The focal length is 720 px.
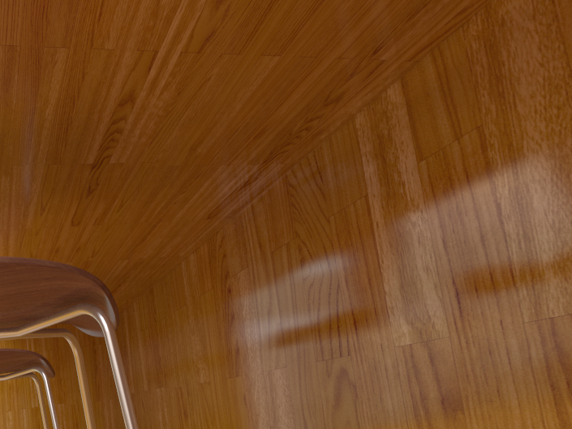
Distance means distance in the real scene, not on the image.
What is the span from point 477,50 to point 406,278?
0.90ft

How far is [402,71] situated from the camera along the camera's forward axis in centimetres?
82

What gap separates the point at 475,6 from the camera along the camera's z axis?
698mm

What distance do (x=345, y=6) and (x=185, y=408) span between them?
1383mm

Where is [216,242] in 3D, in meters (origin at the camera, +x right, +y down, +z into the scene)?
(-0.15, 0.06, 1.51)

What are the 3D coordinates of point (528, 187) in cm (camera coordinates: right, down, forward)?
(22, -2, 65)

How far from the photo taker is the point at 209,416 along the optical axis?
162cm

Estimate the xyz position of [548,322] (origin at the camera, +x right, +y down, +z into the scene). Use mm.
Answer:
(232, 95, 636)

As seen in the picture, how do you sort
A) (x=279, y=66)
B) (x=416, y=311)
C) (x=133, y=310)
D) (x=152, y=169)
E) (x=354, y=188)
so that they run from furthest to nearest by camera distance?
(x=133, y=310) > (x=152, y=169) > (x=354, y=188) > (x=416, y=311) > (x=279, y=66)

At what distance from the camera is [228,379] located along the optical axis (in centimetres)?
148

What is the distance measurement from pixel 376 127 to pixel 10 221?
0.65 meters

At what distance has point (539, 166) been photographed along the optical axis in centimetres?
64

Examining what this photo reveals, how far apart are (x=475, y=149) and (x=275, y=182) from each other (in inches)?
20.3

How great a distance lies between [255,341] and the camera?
132cm

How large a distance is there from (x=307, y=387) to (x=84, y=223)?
488 millimetres

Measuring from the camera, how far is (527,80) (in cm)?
65

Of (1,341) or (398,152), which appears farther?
(1,341)

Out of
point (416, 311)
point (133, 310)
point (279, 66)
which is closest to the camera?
point (279, 66)

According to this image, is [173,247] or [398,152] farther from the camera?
[173,247]

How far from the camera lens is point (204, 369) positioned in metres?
1.64

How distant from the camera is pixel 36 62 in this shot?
670 millimetres

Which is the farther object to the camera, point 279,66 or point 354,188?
point 354,188

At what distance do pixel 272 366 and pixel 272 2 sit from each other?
76cm
